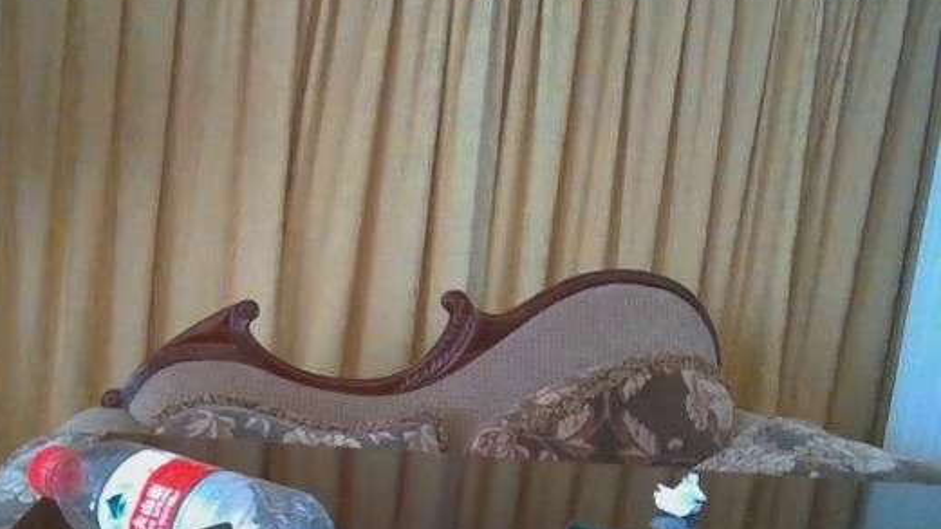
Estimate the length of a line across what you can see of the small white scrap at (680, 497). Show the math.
True span ≈ 3.8 cm
Edges: (656, 506), (700, 490)
Apparent span = √((700 − 656)² + (506 − 490)²) = 47 px
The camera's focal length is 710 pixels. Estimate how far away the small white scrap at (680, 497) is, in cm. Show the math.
Distance from the camera = focal length × true span / apparent span = 710 × 3.8 / 47 = 57.4 cm
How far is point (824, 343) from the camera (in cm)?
273.4
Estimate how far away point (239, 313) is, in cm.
184.1
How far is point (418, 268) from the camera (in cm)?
241.2
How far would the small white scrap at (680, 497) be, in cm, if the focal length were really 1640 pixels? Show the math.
Distance from the camera = focal length × true span / apparent span = 1640 × 3.8 / 47 = 132.6 cm
